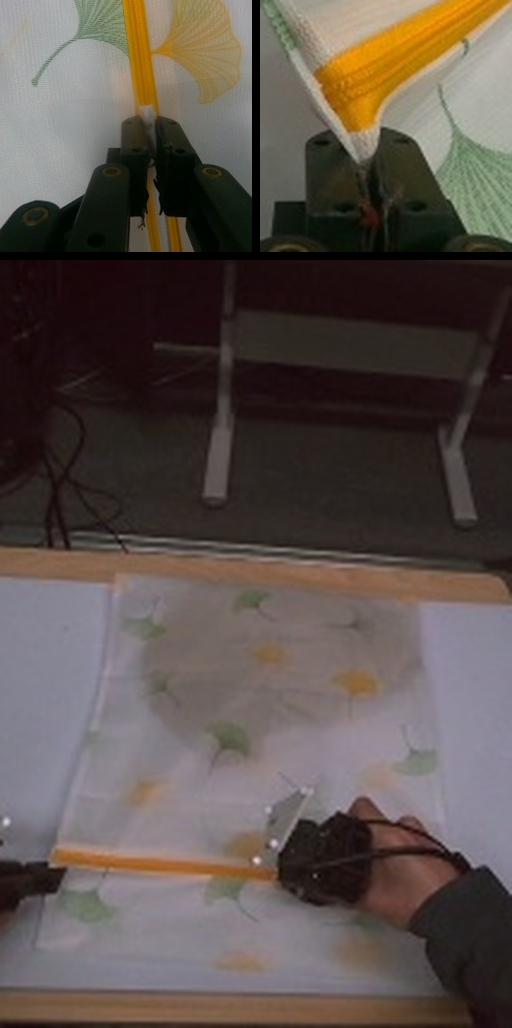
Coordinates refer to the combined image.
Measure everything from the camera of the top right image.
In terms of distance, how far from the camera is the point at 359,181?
90 millimetres

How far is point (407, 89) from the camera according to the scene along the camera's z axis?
155 millimetres

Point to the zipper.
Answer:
(436,22)

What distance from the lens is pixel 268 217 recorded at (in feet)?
0.43

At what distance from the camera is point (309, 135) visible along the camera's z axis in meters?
0.14

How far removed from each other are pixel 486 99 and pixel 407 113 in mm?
32

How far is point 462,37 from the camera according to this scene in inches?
6.84

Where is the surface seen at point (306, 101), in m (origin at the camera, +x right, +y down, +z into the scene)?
(-0.023, -0.007, 0.150)

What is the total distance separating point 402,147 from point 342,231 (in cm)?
3.0

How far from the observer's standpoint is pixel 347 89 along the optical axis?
11.1 centimetres

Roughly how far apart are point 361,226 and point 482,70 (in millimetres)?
114

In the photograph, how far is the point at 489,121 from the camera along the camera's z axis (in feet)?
0.57

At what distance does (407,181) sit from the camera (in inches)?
3.53

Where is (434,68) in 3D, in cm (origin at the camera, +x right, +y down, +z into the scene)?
(1.4, -1.7, 16.5)
